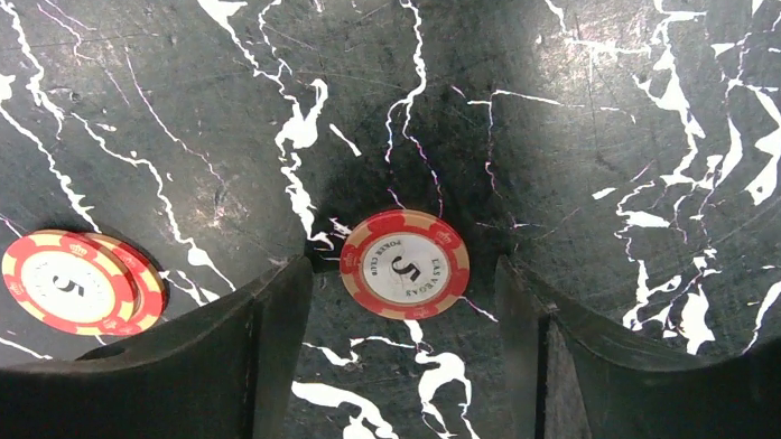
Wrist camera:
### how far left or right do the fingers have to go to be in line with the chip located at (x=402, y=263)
0.1 centimeters to the right

